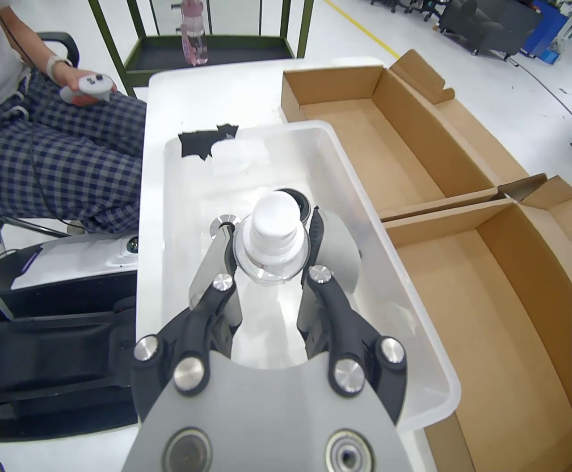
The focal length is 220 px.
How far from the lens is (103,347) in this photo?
0.470 metres

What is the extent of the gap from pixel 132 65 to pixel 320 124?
2.995ft

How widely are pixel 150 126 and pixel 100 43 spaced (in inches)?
99.53

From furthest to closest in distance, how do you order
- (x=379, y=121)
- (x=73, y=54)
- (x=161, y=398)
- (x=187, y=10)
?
1. (x=187, y=10)
2. (x=73, y=54)
3. (x=379, y=121)
4. (x=161, y=398)

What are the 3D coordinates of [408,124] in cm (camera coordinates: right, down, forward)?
(24.1, -18.8, 37.3)

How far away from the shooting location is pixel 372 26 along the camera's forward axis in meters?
2.488

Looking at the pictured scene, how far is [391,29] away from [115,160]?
12.051 ft

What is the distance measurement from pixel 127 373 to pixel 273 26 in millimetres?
3045

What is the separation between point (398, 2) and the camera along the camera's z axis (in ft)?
9.836

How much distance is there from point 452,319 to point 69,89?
2.656 ft

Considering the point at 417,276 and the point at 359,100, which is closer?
the point at 417,276

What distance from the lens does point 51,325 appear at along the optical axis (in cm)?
45.7

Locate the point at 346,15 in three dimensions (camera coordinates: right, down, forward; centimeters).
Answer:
(93.5, -281.2, 261.4)

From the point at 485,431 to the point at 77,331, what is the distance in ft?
2.423

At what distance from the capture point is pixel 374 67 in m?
0.399

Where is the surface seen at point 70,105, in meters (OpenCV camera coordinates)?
(-0.467, -0.279, 0.453)

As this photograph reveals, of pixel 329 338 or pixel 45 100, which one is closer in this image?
pixel 329 338

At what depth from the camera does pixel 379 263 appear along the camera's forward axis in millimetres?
191

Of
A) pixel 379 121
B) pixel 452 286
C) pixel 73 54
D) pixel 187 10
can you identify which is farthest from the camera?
pixel 187 10

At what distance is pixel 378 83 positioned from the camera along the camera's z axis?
42.4 centimetres

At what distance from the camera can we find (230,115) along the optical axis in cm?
40.7

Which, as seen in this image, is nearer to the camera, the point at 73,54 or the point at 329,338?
the point at 329,338

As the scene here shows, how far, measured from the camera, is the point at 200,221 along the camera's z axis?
29.5 cm
